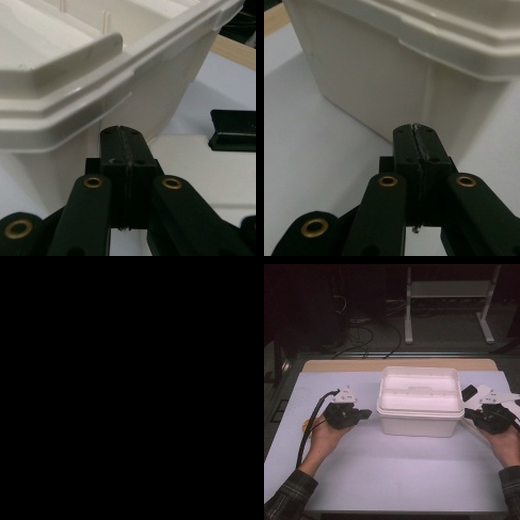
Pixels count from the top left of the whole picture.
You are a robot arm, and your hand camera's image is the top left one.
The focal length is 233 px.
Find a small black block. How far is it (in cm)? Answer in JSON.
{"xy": [255, 130], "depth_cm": 18.3}
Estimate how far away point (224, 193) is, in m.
0.168
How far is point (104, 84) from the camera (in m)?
0.079
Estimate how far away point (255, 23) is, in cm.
186.0
